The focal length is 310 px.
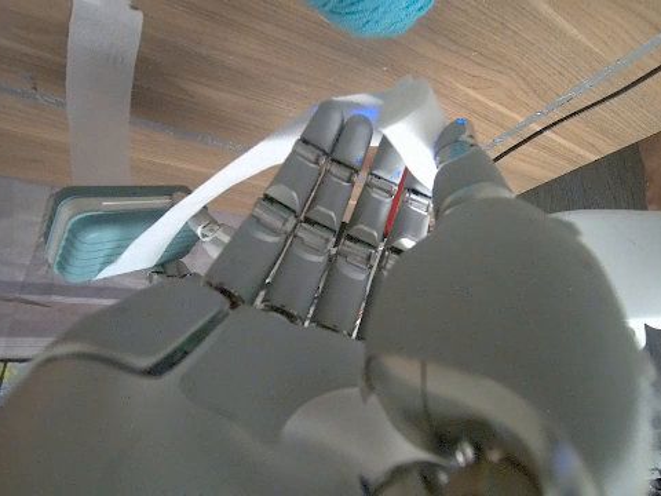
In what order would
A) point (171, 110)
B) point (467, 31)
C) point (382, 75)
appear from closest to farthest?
point (467, 31) < point (382, 75) < point (171, 110)

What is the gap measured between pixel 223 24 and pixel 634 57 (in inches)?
18.01

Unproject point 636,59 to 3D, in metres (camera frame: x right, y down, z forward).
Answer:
(0.360, -0.203, 0.347)

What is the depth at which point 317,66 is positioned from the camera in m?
0.361

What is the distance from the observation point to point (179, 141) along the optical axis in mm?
485

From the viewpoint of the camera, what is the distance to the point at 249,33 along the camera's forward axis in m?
0.324

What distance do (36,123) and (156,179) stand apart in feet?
0.557

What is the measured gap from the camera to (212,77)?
37.5 centimetres

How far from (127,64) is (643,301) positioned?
0.490 metres

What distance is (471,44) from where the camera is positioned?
1.088 ft

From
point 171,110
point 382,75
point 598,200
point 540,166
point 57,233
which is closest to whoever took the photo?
point 57,233

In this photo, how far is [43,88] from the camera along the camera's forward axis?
0.392m

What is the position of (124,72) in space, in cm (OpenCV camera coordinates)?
(-23.4, -18.5, 37.0)

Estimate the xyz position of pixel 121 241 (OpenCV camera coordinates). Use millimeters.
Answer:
(-173, -4, 265)

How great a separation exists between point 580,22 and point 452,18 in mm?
134

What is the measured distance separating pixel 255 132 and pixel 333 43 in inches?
7.14

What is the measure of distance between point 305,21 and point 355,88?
9.9 centimetres

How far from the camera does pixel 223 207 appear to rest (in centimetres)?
70.3

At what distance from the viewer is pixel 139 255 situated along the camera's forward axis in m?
0.290

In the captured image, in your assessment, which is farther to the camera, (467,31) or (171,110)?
(171,110)

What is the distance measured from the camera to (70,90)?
39.3 cm

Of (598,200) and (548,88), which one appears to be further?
(598,200)
